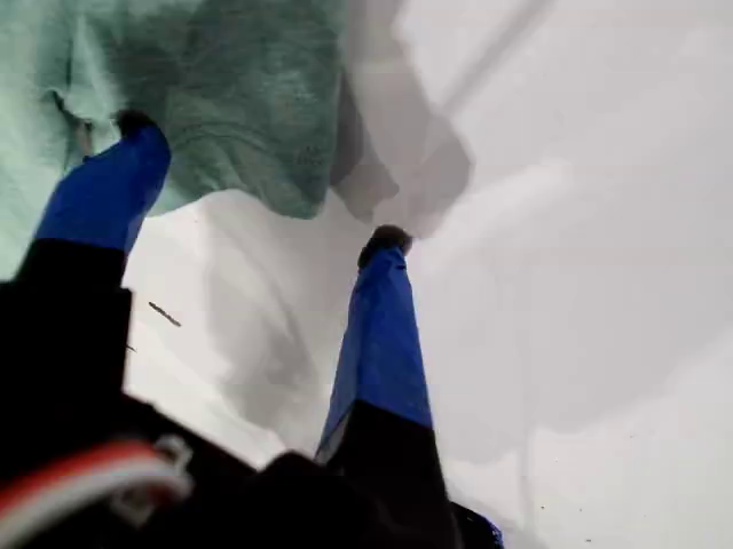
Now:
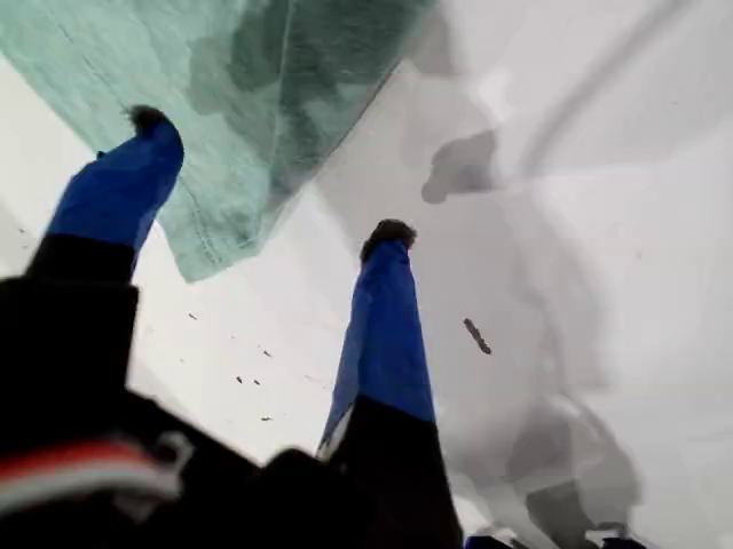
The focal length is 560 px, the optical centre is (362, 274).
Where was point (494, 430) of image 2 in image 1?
[235, 352]
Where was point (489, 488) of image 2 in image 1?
[276, 410]
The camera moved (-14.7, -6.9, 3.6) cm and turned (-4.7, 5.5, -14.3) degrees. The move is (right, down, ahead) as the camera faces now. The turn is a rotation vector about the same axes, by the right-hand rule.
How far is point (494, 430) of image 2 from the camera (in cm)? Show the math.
In image 1: (235, 352)
Lens distortion: small
Corrected for the turn = (235, 352) rotated by (4.7, -5.5, 14.3) degrees = (168, 266)
Shift in x = 168 - 494 = -326 px
Pixels from centre = 168 - 362 = -194 px
Depth = (focal length * move right - pixels from centre * move ahead) / shift = (560 * (-14.7) - (-194) * 3.6) / (-326) = (-8232 - (-698.4)) / (-326) = -7533.6 / (-326) = 23.1 cm
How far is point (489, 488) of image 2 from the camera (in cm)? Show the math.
In image 1: (276, 410)
Lens distortion: small
Corrected for the turn = (276, 410) rotated by (4.7, -5.5, 14.3) degrees = (196, 333)
Shift in x = 196 - 489 = -293 px
Pixels from centre = 196 - 362 = -166 px
Depth = (focal length * move right - pixels from centre * move ahead) / shift = (560 * (-14.7) - (-166) * 3.6) / (-293) = (-8232 - (-597.6)) / (-293) = -7634.4 / (-293) = 26.1 cm
